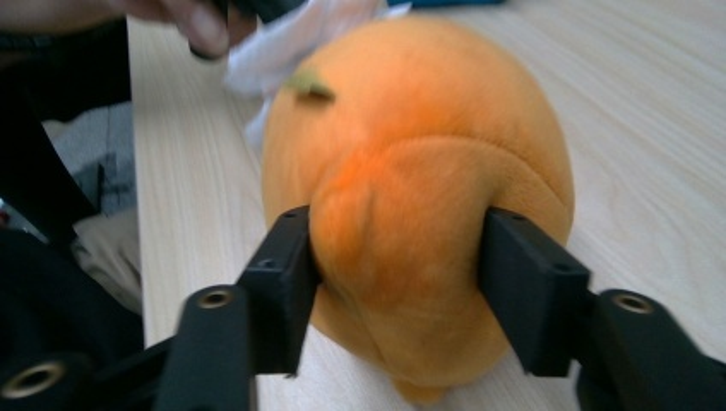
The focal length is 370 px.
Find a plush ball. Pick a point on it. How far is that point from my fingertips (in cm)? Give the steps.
Where the fingertips would meet: pixel (391, 234), depth: about 11.2 cm
Plush ball: pixel (411, 213), depth: about 8.3 cm
Ahead = object depth - fingertip depth = 8.3 - 11.2 = -2.9 cm
Right of the fingertips: about 0.2 cm
Down from the fingertips: about -0.7 cm
Straight-line distance = sqrt(ahead^2 + right^2 + down^2) = sqrt((-2.9)^2 + 0.2^2 + (-0.7)^2) = 3.0 cm
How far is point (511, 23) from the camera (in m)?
0.292
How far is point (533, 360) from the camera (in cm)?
7.3
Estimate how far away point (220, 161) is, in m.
0.256
